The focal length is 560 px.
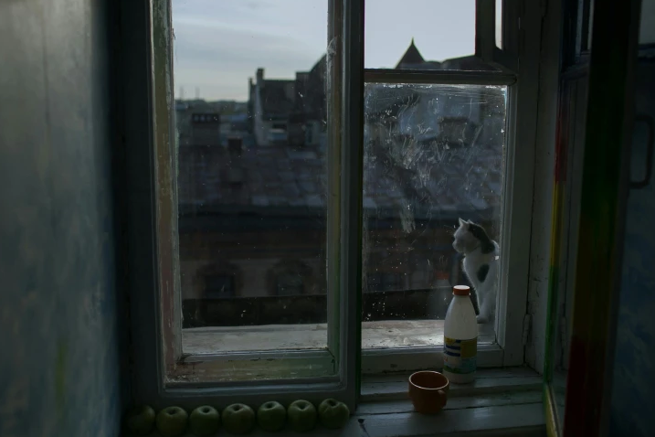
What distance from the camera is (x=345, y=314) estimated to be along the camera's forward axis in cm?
126

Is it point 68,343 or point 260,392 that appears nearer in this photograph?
point 68,343

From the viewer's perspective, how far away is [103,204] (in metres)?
1.02

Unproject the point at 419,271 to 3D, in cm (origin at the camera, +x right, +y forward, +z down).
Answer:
(24, 144, 14)

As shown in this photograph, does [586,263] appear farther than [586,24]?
No

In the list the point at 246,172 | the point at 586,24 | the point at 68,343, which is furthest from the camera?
the point at 246,172

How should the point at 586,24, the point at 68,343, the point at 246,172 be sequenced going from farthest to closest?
the point at 246,172 > the point at 586,24 > the point at 68,343

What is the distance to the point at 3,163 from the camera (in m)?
0.60

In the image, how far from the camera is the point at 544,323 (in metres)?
1.40

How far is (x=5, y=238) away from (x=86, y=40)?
0.46m

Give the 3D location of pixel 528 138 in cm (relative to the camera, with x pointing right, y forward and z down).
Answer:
(49, 138, -20)

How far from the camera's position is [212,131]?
1276 millimetres

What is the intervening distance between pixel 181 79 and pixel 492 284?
3.06 feet

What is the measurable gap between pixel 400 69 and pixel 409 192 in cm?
29

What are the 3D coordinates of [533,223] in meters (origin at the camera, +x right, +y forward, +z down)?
(0.52, 1.41, 0.01)

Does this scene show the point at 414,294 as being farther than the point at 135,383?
Yes

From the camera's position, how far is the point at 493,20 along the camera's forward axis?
4.28 ft

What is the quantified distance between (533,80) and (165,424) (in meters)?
1.16

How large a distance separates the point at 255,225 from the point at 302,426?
47cm

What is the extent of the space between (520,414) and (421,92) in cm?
79

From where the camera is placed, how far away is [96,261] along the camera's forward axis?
966 mm

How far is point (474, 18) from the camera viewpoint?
1310mm

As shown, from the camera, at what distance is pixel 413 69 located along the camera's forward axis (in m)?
1.31
